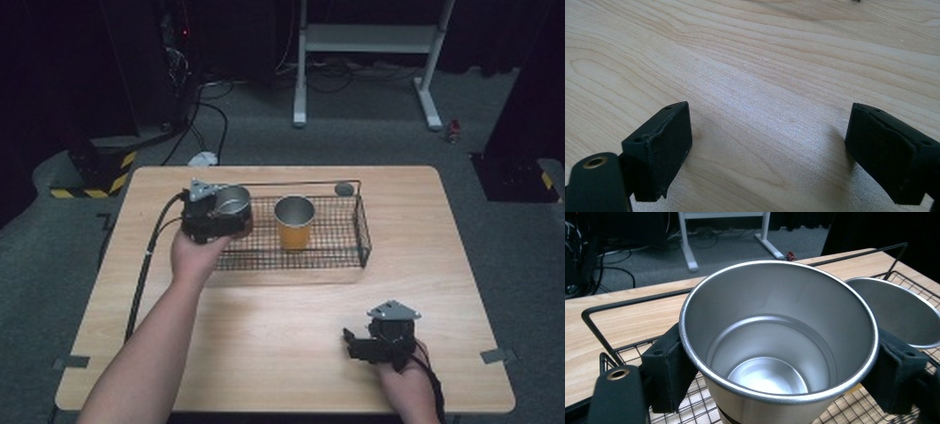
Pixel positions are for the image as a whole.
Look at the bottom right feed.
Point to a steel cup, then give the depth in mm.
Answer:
(777, 340), 116 mm

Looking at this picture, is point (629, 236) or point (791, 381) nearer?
point (791, 381)

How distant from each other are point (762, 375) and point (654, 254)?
1706mm

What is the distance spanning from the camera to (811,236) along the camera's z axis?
2.10m

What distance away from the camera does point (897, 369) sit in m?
0.06

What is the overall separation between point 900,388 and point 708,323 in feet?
0.25

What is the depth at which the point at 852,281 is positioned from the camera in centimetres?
18.8

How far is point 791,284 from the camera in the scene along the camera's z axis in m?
0.10

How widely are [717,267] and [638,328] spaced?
1268 millimetres

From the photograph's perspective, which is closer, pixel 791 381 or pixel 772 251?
pixel 791 381

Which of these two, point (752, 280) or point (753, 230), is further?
point (753, 230)

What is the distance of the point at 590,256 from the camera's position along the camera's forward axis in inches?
49.08

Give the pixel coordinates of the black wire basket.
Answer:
[595,327]

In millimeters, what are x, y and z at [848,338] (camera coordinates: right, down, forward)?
(42, 9, 84)

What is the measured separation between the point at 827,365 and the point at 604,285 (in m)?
1.51

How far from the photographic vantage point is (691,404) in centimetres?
19.9

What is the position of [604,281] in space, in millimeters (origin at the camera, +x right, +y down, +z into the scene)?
(-969, -236, 1244)

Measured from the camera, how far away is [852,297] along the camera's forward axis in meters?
0.08

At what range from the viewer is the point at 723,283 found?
0.292 feet
